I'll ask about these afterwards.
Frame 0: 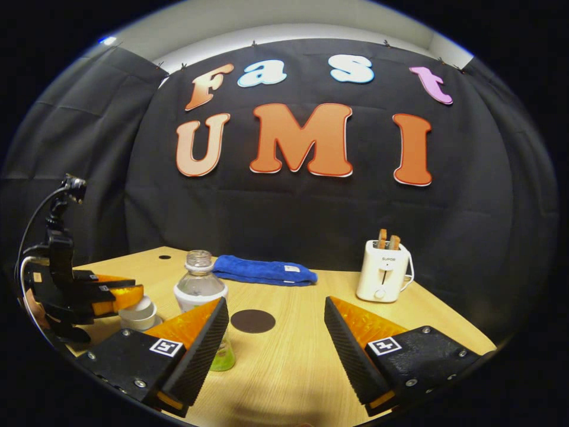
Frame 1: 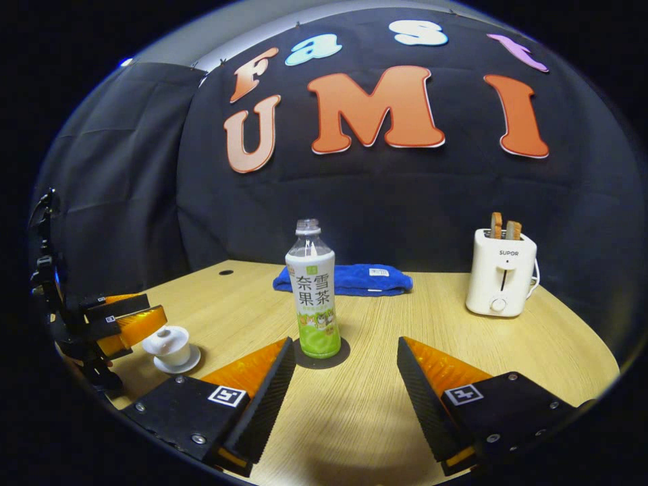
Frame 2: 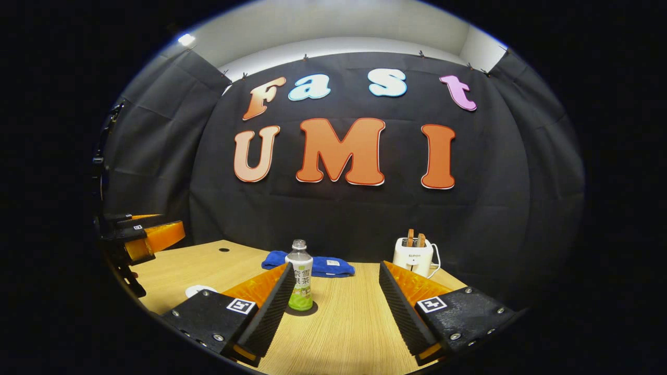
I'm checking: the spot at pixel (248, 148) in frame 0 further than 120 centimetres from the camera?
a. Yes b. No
b. No
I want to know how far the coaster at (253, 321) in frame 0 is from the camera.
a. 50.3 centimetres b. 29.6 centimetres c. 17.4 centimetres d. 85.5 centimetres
b. 29.6 centimetres
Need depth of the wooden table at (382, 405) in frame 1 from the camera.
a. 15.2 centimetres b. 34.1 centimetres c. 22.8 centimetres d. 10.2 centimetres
a. 15.2 centimetres
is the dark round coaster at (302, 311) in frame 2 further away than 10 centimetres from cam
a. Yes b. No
a. Yes
